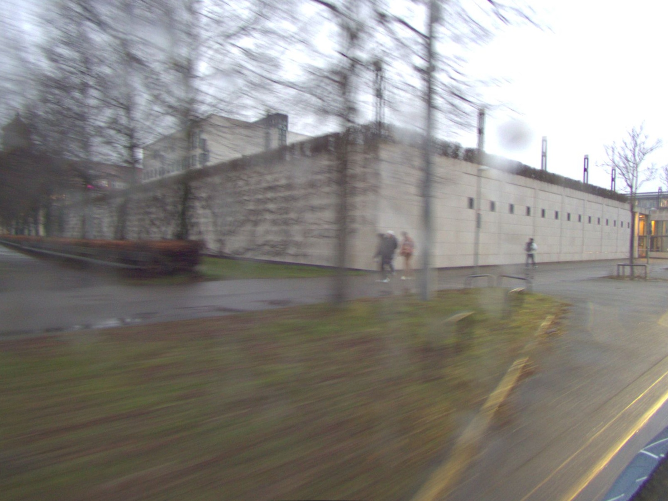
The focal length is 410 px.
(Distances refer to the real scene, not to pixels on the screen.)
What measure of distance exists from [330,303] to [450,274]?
11.0 m

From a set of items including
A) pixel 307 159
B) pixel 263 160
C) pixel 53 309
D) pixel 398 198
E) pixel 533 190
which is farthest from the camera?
pixel 533 190

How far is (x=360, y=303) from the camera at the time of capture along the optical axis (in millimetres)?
8331

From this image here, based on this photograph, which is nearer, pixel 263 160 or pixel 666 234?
pixel 263 160

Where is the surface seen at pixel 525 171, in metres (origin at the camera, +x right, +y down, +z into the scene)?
(12.44, -4.97, 27.41)

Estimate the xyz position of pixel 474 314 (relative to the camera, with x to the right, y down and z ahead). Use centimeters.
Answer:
(251, 110, 750)

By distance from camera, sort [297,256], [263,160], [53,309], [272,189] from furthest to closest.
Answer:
[263,160]
[272,189]
[297,256]
[53,309]

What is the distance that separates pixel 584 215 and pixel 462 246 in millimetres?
18155

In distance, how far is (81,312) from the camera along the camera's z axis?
7.20 metres

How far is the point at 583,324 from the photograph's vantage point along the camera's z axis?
773 cm

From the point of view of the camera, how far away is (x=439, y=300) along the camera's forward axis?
9.23m

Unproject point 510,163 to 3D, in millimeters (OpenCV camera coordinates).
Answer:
(10957, -5208, 26121)

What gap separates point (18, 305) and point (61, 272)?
696 centimetres

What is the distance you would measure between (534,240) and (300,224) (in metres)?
13.1

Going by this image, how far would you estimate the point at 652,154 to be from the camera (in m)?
19.3

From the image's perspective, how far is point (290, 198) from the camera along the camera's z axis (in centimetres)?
2228

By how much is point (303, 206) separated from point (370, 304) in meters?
13.8

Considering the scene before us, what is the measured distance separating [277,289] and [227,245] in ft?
57.3

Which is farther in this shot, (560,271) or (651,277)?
(560,271)

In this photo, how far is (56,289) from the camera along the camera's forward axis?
9.42 m

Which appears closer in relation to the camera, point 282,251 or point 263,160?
point 282,251

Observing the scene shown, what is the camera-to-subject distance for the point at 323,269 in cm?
1832

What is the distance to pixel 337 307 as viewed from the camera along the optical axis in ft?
23.6
